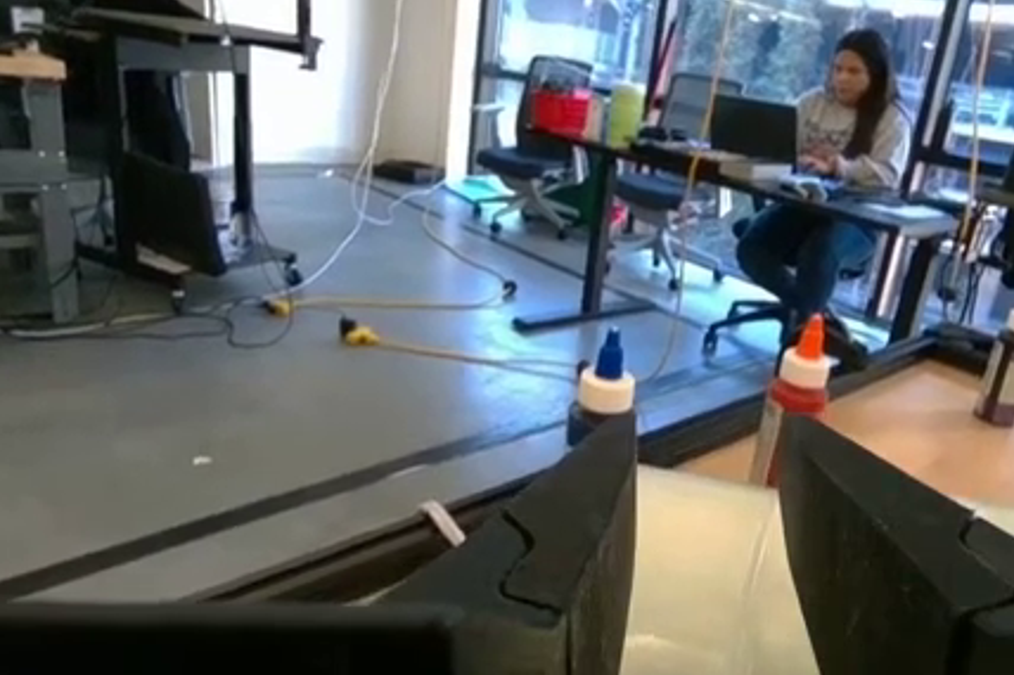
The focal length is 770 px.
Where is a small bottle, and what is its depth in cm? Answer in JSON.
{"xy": [797, 391], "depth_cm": 43.2}
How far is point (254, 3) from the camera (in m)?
3.805
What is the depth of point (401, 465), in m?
2.104
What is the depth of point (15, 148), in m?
2.546
